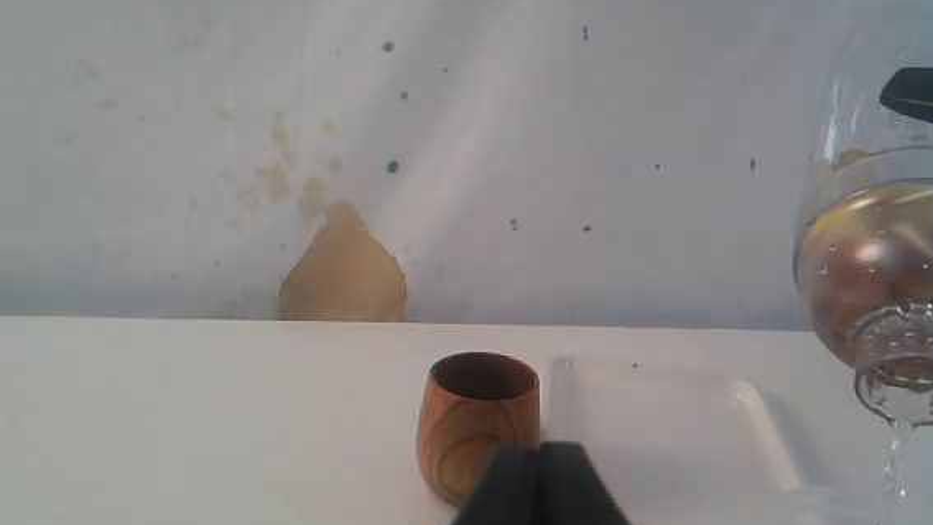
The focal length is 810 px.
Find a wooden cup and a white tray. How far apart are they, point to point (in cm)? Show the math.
Wooden cup: pixel (466, 407), depth ≈ 39.4 cm
White tray: pixel (685, 448), depth ≈ 49.3 cm
Difference in the image plane ≈ 13.2 cm
Depth difference = 49.3 − 39.4 = 9.9 cm
Total distance = √(difference in the image plane² + depth difference²) = √(13.2² + 9.9²) = 16.5 cm
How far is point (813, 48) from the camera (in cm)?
62.0
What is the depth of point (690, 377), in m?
0.590
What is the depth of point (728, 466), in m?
0.477
